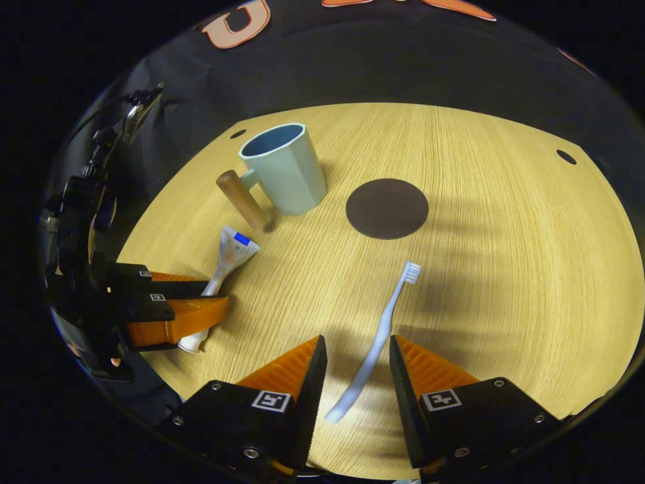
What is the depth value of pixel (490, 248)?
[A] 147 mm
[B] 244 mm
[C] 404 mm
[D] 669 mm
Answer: A
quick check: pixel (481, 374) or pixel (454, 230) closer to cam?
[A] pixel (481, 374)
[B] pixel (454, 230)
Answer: A
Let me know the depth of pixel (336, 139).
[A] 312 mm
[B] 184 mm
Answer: A
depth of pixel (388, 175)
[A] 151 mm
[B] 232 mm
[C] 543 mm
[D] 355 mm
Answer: B
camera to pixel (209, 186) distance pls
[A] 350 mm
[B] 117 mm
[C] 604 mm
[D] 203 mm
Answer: A
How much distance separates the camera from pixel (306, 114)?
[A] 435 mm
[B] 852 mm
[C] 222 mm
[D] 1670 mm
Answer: A
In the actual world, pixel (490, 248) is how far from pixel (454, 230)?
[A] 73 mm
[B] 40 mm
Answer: B
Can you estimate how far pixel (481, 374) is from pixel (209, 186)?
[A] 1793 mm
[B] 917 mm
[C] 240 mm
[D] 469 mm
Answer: D
